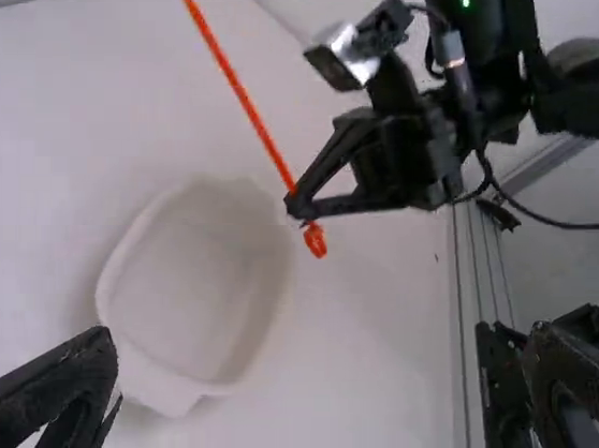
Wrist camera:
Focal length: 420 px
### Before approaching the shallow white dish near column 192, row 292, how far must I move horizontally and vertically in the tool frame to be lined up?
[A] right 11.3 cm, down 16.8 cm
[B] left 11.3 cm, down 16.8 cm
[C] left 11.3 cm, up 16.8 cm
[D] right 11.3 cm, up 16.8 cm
[B]

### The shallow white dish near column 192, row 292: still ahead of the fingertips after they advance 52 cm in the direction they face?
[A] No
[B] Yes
[A]

